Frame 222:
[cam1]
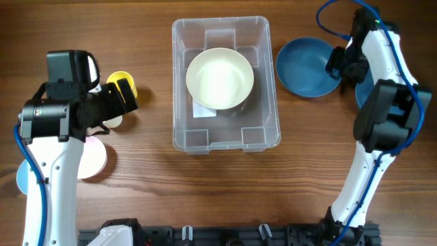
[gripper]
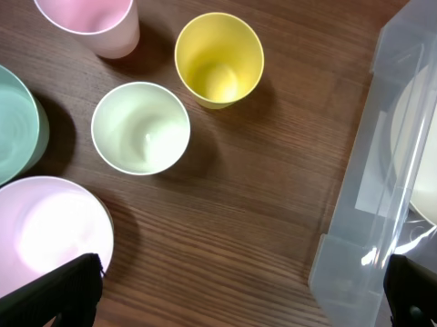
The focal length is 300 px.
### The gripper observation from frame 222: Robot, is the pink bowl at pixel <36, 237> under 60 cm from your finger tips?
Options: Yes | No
Yes

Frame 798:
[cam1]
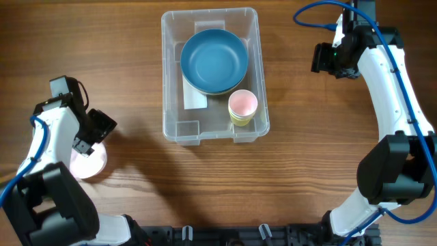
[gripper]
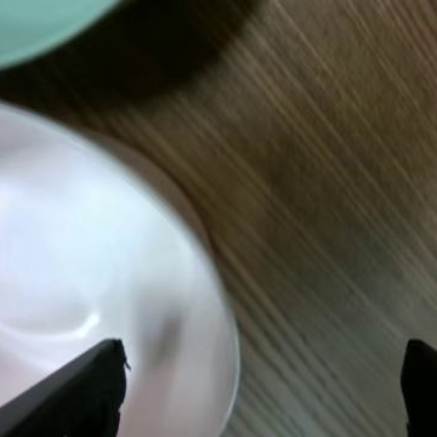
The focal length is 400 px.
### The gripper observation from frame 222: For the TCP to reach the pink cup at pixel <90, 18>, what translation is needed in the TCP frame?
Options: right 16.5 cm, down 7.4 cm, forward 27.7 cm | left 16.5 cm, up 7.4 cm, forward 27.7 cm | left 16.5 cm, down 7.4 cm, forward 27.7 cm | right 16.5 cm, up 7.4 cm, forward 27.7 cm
left 16.5 cm, up 7.4 cm, forward 27.7 cm

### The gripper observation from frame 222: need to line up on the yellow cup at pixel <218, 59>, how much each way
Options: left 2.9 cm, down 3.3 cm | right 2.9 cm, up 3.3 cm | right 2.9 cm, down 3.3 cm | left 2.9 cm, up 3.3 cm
left 2.9 cm, up 3.3 cm

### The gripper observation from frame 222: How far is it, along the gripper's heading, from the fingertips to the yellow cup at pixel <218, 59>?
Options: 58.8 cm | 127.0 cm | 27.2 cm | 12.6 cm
27.2 cm

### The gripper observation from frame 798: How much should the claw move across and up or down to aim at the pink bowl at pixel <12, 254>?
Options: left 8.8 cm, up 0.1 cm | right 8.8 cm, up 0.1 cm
left 8.8 cm, up 0.1 cm

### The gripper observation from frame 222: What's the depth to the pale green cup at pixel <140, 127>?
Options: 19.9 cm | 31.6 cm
31.6 cm

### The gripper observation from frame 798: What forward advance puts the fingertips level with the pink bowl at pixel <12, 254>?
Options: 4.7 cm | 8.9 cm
4.7 cm

